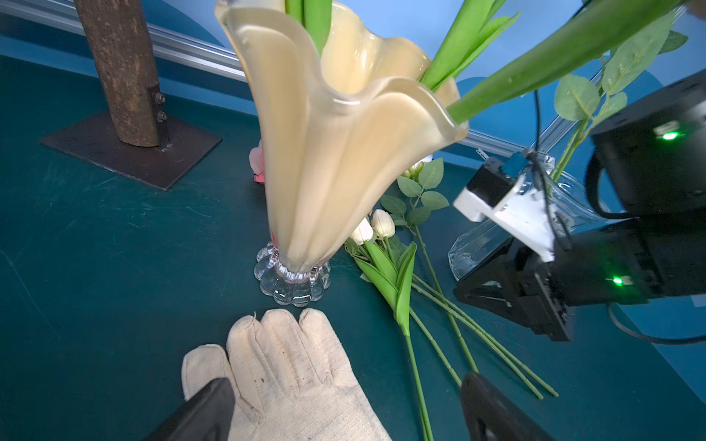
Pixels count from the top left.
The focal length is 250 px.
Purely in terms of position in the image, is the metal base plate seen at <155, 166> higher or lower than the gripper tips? In the image, the metal base plate seen at <155, 166> appears higher than the gripper tips.
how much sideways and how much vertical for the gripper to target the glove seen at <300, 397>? 42 millimeters left and 125 millimeters down to line up with the glove seen at <300, 397>.
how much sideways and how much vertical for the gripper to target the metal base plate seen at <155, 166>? 242 millimeters left and 21 millimeters up to line up with the metal base plate seen at <155, 166>.
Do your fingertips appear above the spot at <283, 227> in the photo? No.
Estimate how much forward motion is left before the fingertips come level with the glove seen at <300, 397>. About 69 millimeters.
